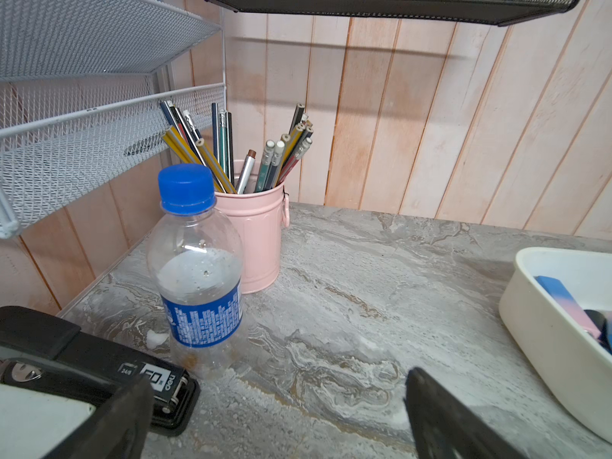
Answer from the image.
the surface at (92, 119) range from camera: 162 mm.
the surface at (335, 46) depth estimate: 390 mm.
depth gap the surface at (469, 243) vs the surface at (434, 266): 57 mm.
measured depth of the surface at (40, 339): 155 mm.
